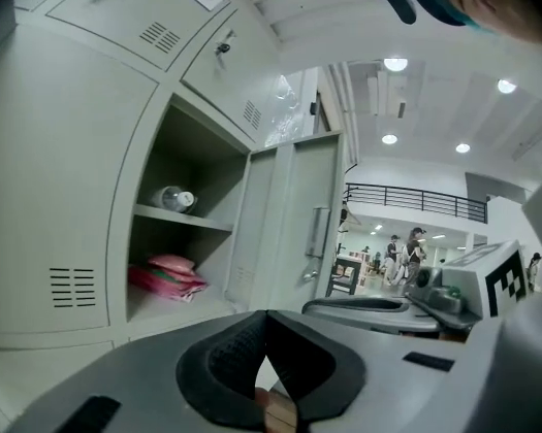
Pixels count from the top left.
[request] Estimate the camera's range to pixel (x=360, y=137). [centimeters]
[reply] 525.1 cm
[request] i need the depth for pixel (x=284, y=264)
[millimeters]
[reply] 300 mm
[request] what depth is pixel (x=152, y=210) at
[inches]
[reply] 10.4 in
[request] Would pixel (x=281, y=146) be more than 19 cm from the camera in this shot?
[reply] yes
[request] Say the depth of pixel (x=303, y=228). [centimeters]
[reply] 29.4 cm
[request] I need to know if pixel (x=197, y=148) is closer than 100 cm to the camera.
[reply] yes
